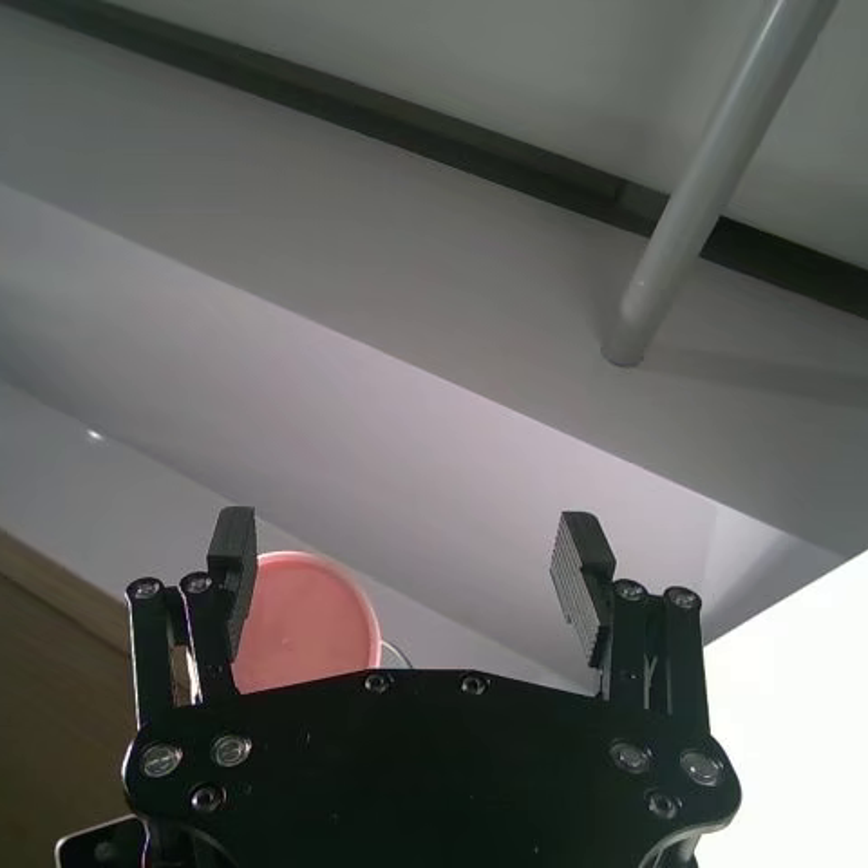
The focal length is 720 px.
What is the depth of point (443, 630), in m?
1.157
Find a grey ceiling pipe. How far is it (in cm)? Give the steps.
Position in the image: (698, 181)
Edges: (690, 163), (734, 187)
Apparent size = √((734 − 690)² + (187 − 163)²) = 50 px
Actual size ≈ 4.3 cm
Distance from the camera = focal length × actual size / apparent size = 720 × 4.3 / 50 = 61.9 cm
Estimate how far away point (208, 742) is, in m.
0.108
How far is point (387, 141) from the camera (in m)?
1.008
